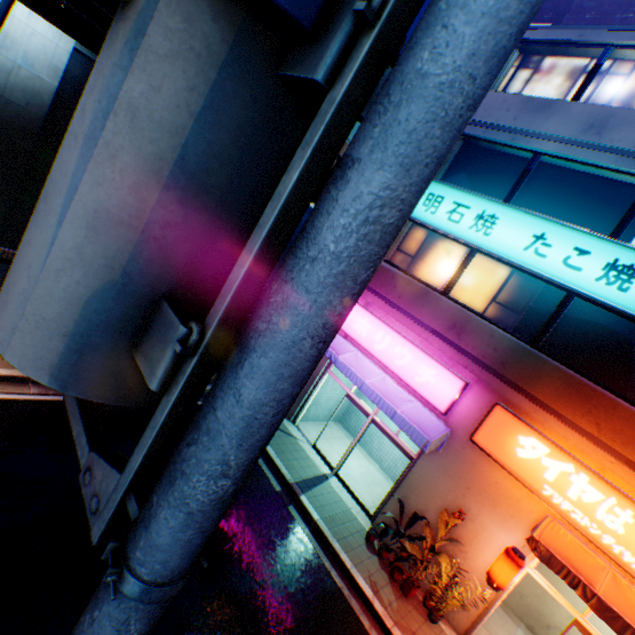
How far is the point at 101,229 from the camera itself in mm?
1096

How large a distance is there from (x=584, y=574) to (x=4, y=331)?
33.3ft

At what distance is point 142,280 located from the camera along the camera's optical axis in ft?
3.79

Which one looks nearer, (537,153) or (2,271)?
(2,271)

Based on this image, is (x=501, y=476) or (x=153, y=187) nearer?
(x=153, y=187)

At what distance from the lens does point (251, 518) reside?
29.5 feet

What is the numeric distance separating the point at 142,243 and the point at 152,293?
0.16m

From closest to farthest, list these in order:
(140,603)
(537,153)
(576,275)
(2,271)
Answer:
(140,603), (2,271), (576,275), (537,153)

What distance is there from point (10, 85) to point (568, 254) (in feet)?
70.9

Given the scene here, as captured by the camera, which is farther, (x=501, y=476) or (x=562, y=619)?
(x=562, y=619)

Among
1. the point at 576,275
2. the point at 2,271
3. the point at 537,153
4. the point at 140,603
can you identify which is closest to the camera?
the point at 140,603

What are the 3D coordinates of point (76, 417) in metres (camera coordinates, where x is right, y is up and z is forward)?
(-1.02, -0.42, 1.56)

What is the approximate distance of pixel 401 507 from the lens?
9985mm

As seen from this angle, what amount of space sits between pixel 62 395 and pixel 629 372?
1345 cm

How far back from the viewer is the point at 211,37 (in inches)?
38.6

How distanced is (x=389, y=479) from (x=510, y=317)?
7.69m

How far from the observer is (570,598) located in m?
10.1

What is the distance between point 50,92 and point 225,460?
21721mm

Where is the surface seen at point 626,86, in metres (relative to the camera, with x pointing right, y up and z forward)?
(8.00, 5.98, 9.30)

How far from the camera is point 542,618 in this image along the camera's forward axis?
10397 mm

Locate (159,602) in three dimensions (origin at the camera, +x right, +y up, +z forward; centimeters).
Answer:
(-43, -77, 101)

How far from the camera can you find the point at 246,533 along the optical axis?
8.53 metres

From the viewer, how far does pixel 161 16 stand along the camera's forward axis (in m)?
0.98
